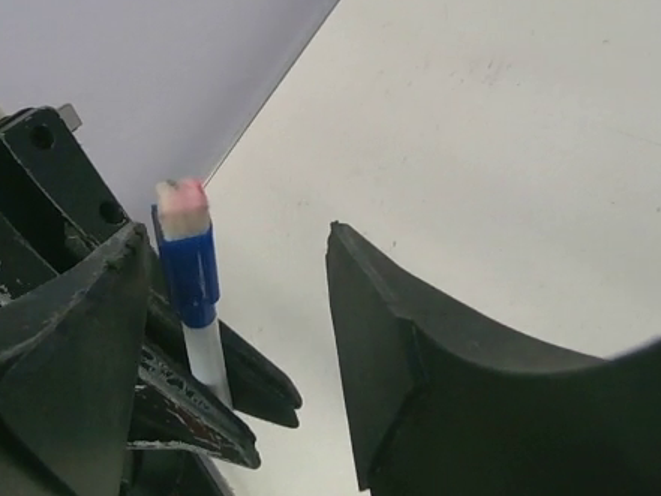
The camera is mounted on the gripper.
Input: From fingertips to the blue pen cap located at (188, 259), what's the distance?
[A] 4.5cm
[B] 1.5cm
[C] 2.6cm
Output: [C]
